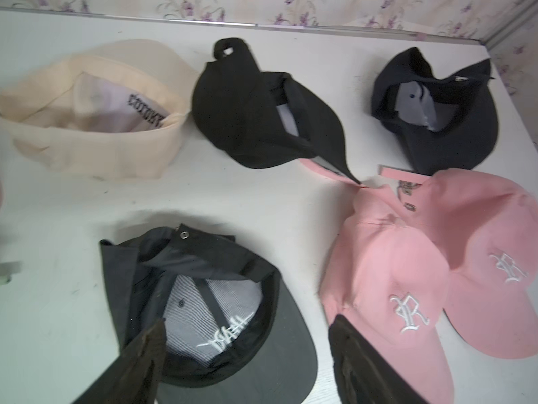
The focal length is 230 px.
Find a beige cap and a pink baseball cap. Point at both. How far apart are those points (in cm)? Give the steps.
Beige cap: at (63, 112), depth ≈ 30.0 cm
Pink baseball cap: at (385, 282), depth ≈ 28.7 cm
Gap across the image ≈ 46.8 cm
Depth gap = 30.0 - 28.7 = 1.3 cm
Distance = √(gap across the image² + depth gap²) = √(46.8² + 1.3²) = 46.8 cm
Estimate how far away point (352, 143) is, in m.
0.409
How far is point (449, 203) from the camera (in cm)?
36.3
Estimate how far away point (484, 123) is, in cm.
40.1
